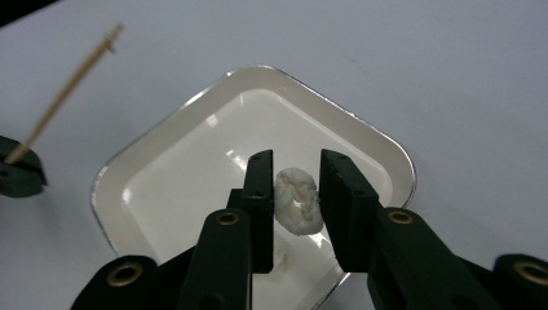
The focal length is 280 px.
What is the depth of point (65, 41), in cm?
31.8
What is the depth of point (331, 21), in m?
0.255
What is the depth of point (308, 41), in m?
0.244
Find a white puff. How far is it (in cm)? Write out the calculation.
Position in the image: (297, 213)
Edge pixels: (298, 168), (298, 234)
Apparent span = 234 - 168 = 66 px
Actual span ~ 2.2 cm
Depth = focal length * actual span / apparent span = 280 * 2.2 / 66 = 9.3 cm
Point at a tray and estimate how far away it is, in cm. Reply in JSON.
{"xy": [164, 184], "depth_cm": 18.6}
